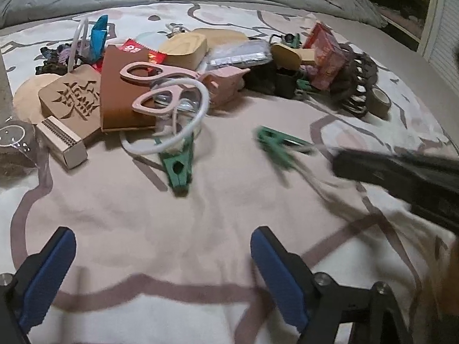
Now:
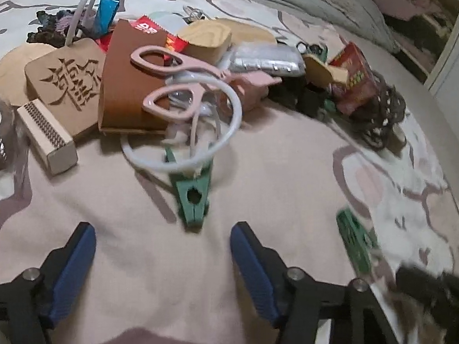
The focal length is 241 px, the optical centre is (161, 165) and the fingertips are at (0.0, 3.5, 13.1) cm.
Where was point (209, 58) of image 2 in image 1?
[186, 64]
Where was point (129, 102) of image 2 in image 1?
[122, 106]
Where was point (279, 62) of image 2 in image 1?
[247, 55]
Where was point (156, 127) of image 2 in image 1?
[147, 124]
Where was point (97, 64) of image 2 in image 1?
[95, 83]
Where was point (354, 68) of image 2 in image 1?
[321, 45]
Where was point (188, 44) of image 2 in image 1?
[167, 55]
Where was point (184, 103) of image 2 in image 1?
[167, 102]
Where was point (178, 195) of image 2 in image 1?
[166, 170]
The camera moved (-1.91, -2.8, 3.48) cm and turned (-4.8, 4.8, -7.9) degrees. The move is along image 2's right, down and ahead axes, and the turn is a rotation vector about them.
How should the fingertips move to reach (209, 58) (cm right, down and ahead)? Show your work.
Same point in image 1: (186, 64)
Lens distortion: noticeable, but triangulation still works here
Without the rotation = (186, 64) rotated by (4.8, -4.8, 7.9) degrees = (182, 44)
Shift in x = 182 - 209 = -27 px
Pixels from centre = 182 - 161 = 21 px
Depth = (focal length * move right - pixels from centre * move ahead) / shift = (241 * (-1.91) - 21 * 3.48) / (-27) = (-460.31 - 73.08) / (-27) = -533.39 / (-27) = 19.8 cm
Right of the camera: about 4.3 cm
Down from the camera: about -9.6 cm
Offset = (right, down, depth) - fingertips = (4.3, -9.6, 19.8) - (0.0, 3.5, 13.1) = (4.3, -13.1, 6.7) cm
If I closed now, would that point be between the fingertips? no
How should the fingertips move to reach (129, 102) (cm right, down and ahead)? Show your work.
Same point in image 1: (122, 106)
Lens distortion: small
Without the rotation = (122, 106) rotated by (4.8, -4.8, 7.9) degrees = (110, 77)
Shift in y = 77 - 102 = -25 px
Pixels from centre = 77 - 165 = -88 px
Depth = (focal length * move down - pixels from centre * move ahead) / shift = (241 * (-2.8) - (-88) * 3.48) / (-25) = (-674.8 - (-306.24)) / (-25) = -368.56 / (-25) = 14.7 cm
Right of the camera = (x - centre x) * depth / focal length = (129 - 161) * 14.7 / 241 = -2.0 cm
Down from the camera = (y - centre y) * depth / focal length = (102 - 165) * 14.7 / 241 = -3.8 cm
Offset = (right, down, depth) - fingertips = (-2.0, -3.8, 14.7) - (0.0, 3.5, 13.1) = (-2.0, -7.3, 1.6) cm
If I closed now, would that point be between the fingertips? no
